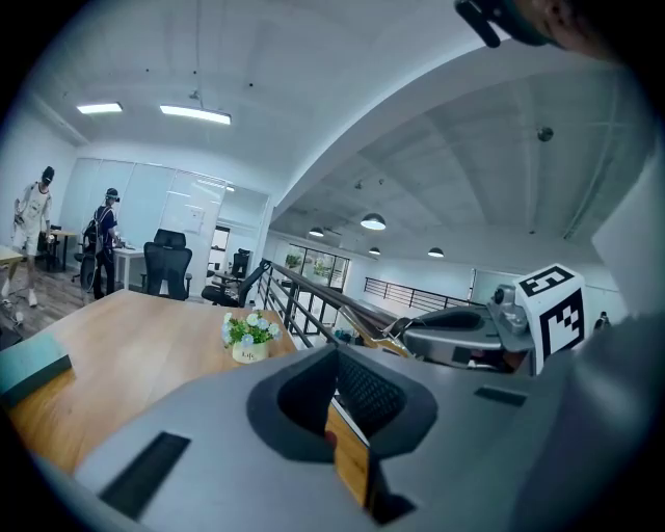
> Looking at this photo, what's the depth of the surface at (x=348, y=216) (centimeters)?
548.6
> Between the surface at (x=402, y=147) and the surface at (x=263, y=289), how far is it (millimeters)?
3782
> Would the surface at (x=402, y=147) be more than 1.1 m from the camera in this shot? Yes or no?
Yes.
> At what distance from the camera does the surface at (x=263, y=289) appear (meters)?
3.068
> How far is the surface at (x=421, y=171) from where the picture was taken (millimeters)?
2635
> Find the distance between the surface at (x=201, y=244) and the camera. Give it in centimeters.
246.7
